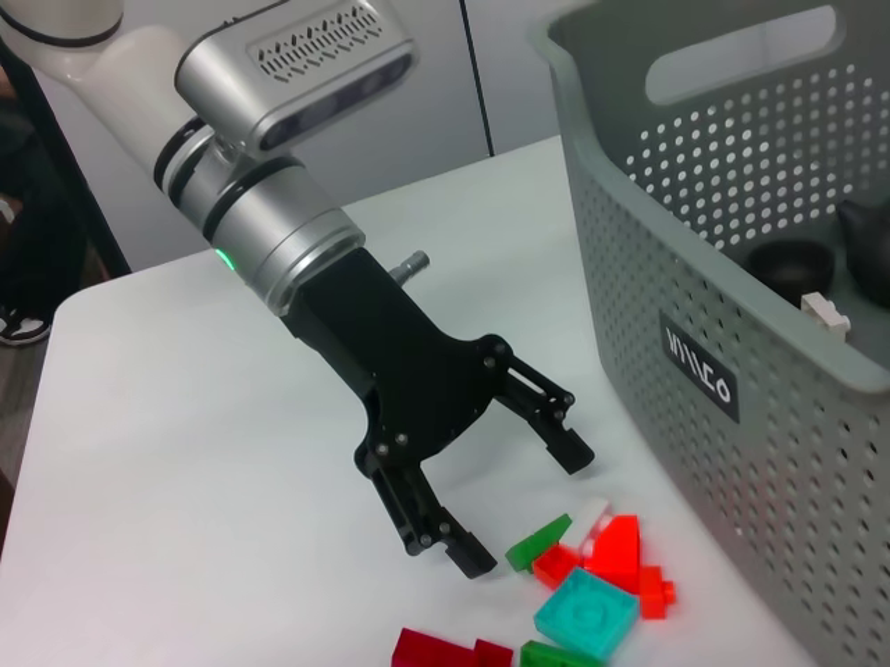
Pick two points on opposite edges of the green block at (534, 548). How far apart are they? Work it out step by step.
Actual span ≈ 3.1 cm
Endpoints: (512, 564), (567, 527)
Span in the image = √((567 - 512)² + (564 - 527)²) = 66 px
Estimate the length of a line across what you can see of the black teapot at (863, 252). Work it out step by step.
Actual span ≈ 4.8 cm
Endpoints: (863, 206), (863, 292)
Span in the image = 292 - 206 = 86 px
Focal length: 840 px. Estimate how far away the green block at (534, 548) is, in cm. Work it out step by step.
Distance from the camera = focal length × actual span / span in the image = 840 × 3.1 / 66 = 39.5 cm
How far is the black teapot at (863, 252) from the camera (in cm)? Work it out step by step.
Distance from the camera = focal length × actual span / span in the image = 840 × 4.8 / 86 = 46.9 cm
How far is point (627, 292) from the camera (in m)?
0.365
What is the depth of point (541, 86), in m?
0.861
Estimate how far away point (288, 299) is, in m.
0.349
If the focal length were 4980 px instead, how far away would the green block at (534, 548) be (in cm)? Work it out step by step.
Distance from the camera = focal length × actual span / span in the image = 4980 × 3.1 / 66 = 233.9 cm
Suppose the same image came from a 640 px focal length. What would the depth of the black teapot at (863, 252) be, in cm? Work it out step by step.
Distance from the camera = focal length × actual span / span in the image = 640 × 4.8 / 86 = 35.7 cm
